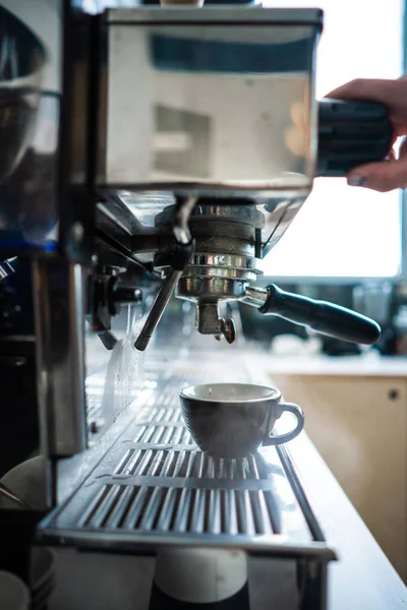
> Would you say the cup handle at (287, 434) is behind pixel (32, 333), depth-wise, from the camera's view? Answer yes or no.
Yes.
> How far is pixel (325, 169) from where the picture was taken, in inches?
15.9 in.
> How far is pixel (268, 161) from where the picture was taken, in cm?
36.4 cm.
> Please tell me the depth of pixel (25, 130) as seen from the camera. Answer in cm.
37.3 cm.
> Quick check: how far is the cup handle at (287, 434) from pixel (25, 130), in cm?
30.3 cm.
